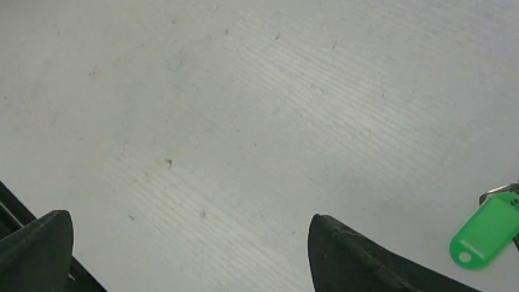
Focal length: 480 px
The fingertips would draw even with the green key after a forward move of 6.2 cm.
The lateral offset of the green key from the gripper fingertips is 16.7 cm to the right.
